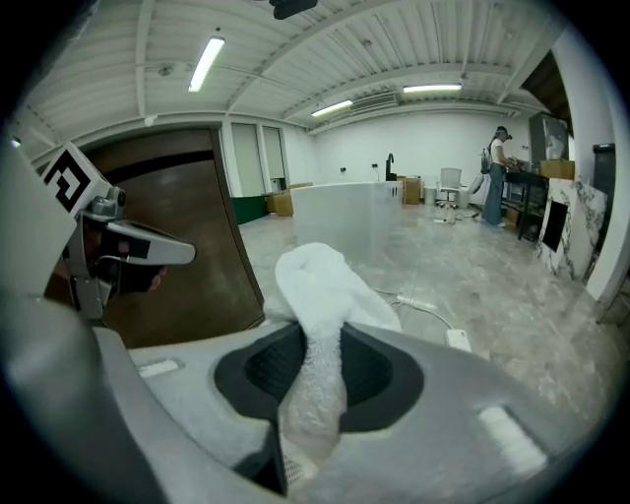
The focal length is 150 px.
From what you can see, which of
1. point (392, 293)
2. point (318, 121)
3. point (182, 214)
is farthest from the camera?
point (318, 121)

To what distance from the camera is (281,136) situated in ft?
13.154

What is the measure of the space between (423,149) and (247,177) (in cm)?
483.4

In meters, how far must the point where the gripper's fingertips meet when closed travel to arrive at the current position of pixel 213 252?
0.312

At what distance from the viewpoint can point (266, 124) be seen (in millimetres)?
3451

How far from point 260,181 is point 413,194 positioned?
4152 millimetres

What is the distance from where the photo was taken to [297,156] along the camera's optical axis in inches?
179.42

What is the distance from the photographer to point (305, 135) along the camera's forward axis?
4602 mm

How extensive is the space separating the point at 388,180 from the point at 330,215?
0.717 metres

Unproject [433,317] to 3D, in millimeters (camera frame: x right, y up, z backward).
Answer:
(524, -323, -550)

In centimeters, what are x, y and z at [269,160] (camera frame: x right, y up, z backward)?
(-150.2, 259.7, -401.2)

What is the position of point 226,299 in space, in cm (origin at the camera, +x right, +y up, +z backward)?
(-24.2, -13.8, -34.4)

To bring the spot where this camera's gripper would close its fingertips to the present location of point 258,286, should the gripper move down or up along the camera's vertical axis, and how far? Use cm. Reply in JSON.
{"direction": "down", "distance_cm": 6.4}

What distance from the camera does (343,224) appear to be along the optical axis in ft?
3.355

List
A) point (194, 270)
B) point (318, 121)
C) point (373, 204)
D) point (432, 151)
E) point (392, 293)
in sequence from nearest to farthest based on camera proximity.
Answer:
1. point (194, 270)
2. point (392, 293)
3. point (373, 204)
4. point (432, 151)
5. point (318, 121)

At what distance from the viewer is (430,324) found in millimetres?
521

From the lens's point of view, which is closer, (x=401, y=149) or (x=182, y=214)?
(x=182, y=214)

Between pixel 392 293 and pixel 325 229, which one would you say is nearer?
pixel 392 293

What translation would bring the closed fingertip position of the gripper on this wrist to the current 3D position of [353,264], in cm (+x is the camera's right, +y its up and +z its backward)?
(26.2, -7.2, -97.0)

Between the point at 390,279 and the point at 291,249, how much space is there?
95.2cm

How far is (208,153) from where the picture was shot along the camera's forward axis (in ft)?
0.820

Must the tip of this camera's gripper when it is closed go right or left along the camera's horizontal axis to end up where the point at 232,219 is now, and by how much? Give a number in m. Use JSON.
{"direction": "left", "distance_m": 0.200}

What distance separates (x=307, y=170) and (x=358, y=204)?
15.945ft

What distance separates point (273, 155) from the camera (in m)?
4.058

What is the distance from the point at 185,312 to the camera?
0.868ft

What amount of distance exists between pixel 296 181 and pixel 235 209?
2.597 m

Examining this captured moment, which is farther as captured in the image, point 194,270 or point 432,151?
point 432,151
